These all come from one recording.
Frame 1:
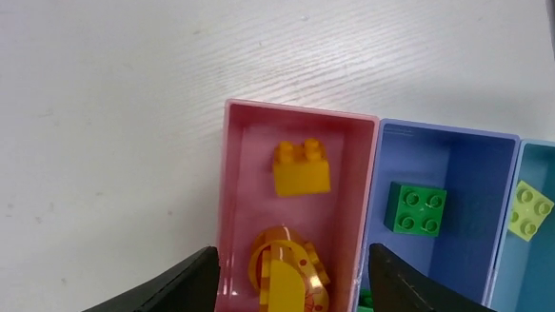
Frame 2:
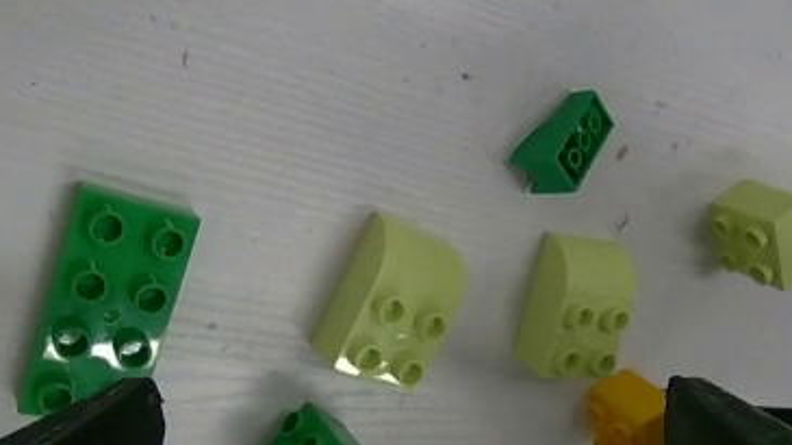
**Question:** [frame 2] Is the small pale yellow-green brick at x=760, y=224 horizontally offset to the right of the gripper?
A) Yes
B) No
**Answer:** A)

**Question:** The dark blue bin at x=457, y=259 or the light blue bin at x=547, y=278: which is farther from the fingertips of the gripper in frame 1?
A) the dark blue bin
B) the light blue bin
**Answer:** B)

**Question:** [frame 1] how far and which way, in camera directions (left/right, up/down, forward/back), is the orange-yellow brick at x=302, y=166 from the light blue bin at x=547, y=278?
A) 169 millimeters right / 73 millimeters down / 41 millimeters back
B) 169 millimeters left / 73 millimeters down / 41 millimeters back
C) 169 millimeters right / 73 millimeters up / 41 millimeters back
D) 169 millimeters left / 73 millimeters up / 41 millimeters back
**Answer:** D)

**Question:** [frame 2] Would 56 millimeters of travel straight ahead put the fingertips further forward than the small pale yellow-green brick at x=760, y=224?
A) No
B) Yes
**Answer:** A)

